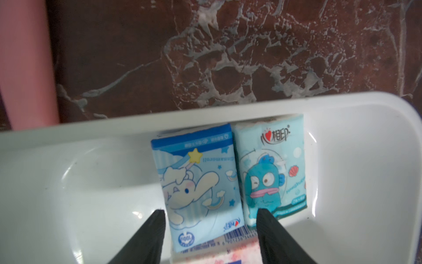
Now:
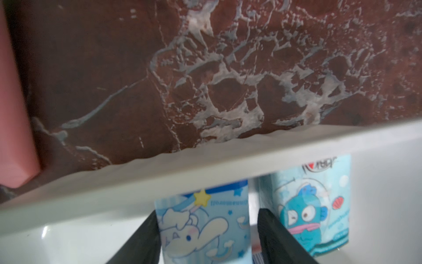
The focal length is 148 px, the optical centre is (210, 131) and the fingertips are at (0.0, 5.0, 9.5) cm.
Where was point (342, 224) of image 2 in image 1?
[299, 190]
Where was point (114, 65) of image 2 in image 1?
[134, 46]
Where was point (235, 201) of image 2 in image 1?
[223, 157]
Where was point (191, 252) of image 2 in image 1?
[190, 203]
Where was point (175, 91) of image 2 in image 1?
[184, 73]
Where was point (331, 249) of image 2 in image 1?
[291, 212]
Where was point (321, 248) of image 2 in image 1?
[282, 211]
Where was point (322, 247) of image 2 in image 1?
[283, 210]
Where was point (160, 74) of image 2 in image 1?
[171, 57]
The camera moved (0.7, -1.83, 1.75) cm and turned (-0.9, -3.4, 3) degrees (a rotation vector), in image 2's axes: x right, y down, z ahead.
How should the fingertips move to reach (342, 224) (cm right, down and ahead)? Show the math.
Same point in image 1: (299, 190)
Lens distortion: small
With the camera's turn undone = (299, 190) rotated by (0.9, 3.4, -3) degrees = (314, 184)
Parallax in y = 184 - 224 = -40 px
Pixels from centre = 184 - 131 = 53 px
Depth = (focal length × move down - pixels from centre × move ahead) / parallax = (148 × (-1.83) - 53 × 1.75) / (-40) = (-270.84 - 92.75) / (-40) = -363.59 / (-40) = 9.1 cm
Right of the camera ≈ 8.1 cm
Down from the camera ≈ 5.4 cm
Offset = (right, down, depth) - fingertips = (8.1, 5.4, 9.1) - (0.0, 5.0, 9.5) = (8.1, 0.4, -0.4) cm
Would closing now pinch that exact spot? no
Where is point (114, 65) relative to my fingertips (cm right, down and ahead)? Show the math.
Same point in image 1: (134, 46)
Lens distortion: small
With the camera's turn undone = (134, 46) rotated by (0.9, 3.4, -3) degrees = (140, 49)
Parallax in x = 140 - 114 = 26 px
Pixels from centre = 140 - 210 = -70 px
Depth = (focal length × move right - pixels from centre × move ahead) / parallax = (148 × 0.7 - (-70) × 1.75) / 26 = (103.6 - (-122.5)) / 26 = 226.1 / 26 = 8.7 cm
Right of the camera ≈ -5.6 cm
Down from the camera ≈ -3.6 cm
Offset = (right, down, depth) - fingertips = (-5.6, -3.6, 8.7) - (0.0, 5.0, 9.5) = (-5.6, -8.6, -0.8) cm
Would closing now pinch that exact spot? no
